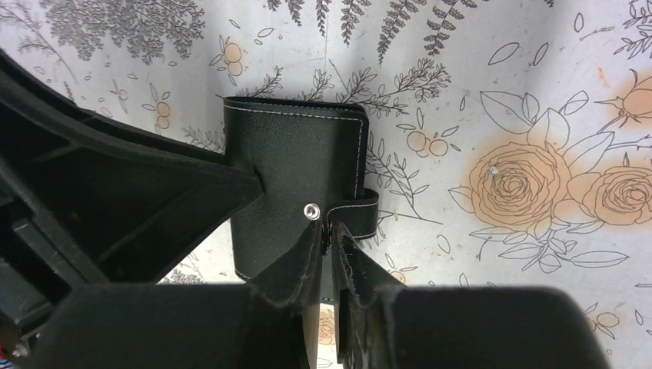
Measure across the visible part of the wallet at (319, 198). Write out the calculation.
Physical span ≈ 6.4 cm
Endpoints: (254, 201), (377, 196)
Apparent span = sqrt((377 - 254)^2 + (201 - 196)^2) = 123 px
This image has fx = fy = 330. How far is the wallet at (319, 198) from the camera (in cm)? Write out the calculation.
Distance = focal length * physical span / apparent span = 330 * 6.4 / 123 = 17.2 cm
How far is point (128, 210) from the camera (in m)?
0.13
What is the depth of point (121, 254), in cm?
13.3
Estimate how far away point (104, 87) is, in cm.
21.0
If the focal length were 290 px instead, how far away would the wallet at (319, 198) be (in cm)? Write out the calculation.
Distance = focal length * physical span / apparent span = 290 * 6.4 / 123 = 15.1 cm
